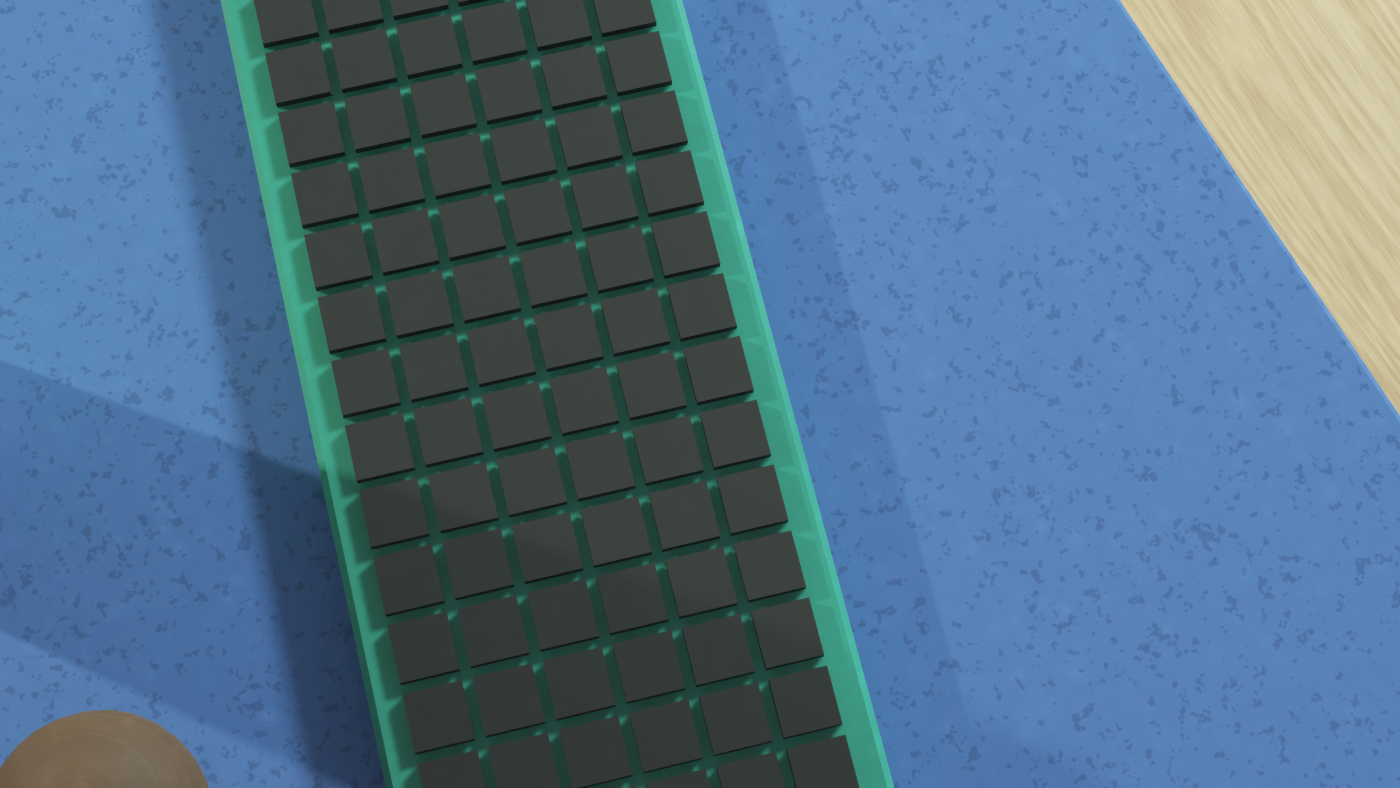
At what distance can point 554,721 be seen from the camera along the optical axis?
0.66 meters

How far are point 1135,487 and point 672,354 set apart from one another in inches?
5.30

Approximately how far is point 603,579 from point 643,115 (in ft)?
0.44

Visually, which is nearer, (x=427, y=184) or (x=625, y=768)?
(x=625, y=768)

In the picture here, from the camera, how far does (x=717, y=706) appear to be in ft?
2.16

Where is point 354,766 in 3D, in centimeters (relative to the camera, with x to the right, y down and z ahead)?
(-9.3, 10.0, 66.9)

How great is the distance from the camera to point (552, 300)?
69.2 centimetres

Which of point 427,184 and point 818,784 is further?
point 427,184

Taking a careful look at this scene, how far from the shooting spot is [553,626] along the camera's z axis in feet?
2.18

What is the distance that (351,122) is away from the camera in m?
0.71

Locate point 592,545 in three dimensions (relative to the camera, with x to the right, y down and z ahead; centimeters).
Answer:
(-2.9, 4.1, 67.1)

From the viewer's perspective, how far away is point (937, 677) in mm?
680

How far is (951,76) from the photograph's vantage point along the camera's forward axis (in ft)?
2.41

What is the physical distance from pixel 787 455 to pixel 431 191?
126mm

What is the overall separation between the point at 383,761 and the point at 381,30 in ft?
0.69

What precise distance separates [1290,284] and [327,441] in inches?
10.90

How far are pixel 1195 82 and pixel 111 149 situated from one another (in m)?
0.95

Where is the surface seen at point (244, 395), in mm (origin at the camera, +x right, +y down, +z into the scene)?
(-128, 0, 699)

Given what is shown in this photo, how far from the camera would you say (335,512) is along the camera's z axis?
67.5 centimetres

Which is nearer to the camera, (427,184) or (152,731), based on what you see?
(152,731)

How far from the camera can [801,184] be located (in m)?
0.72
